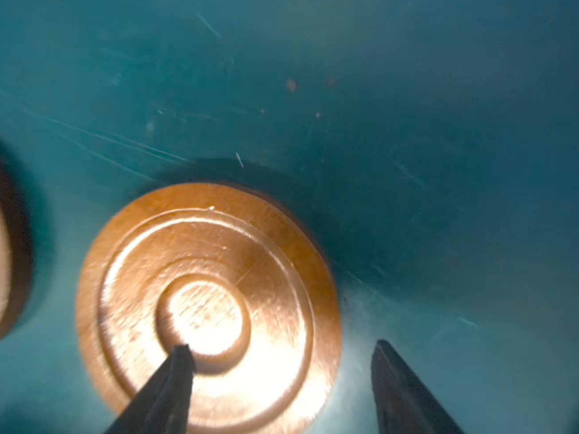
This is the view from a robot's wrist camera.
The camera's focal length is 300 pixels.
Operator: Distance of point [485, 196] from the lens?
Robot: 0.115 meters.
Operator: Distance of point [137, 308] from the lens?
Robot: 0.122 meters.
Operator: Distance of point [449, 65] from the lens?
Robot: 0.108 meters.
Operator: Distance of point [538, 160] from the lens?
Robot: 0.111 meters.
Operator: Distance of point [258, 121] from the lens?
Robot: 0.116 meters.
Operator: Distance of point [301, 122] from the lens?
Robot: 0.115 meters.
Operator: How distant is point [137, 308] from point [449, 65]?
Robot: 0.149 meters.
